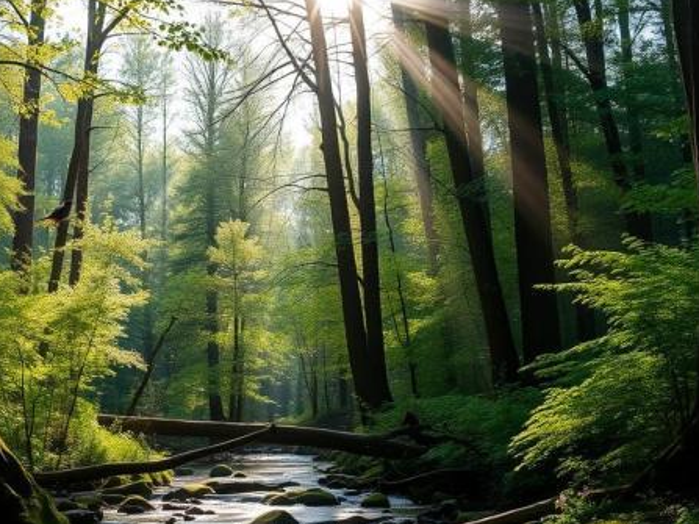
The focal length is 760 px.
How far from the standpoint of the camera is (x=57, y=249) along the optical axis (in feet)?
39.1

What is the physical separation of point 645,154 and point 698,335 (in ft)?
46.4

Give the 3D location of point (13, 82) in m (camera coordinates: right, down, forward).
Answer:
(-6.03, -3.24, 12.97)

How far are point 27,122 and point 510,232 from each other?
1162 cm

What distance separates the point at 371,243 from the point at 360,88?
298 centimetres

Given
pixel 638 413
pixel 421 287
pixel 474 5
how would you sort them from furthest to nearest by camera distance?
pixel 421 287 → pixel 474 5 → pixel 638 413

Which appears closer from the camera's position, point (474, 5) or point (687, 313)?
point (687, 313)

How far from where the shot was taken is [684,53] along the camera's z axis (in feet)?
27.2

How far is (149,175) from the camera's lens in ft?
154

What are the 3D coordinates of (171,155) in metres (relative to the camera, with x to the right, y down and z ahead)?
(-10.09, -6.04, 42.09)

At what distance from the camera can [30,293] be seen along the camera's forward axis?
441 inches

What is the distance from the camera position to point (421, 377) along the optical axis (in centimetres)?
2118

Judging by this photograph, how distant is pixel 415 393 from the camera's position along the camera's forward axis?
1945 centimetres

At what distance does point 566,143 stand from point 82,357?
11.5 meters

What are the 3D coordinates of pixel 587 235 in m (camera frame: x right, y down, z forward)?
(5.95, -0.68, 20.30)

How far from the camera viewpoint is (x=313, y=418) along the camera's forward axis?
3409cm

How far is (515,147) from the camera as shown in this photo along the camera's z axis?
12476 mm

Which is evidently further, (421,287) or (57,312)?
(421,287)

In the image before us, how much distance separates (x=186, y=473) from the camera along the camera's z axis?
1649 cm

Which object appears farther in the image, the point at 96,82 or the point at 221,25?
the point at 221,25

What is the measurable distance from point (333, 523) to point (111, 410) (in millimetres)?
31041

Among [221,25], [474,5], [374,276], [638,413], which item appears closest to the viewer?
[638,413]

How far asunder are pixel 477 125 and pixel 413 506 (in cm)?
779
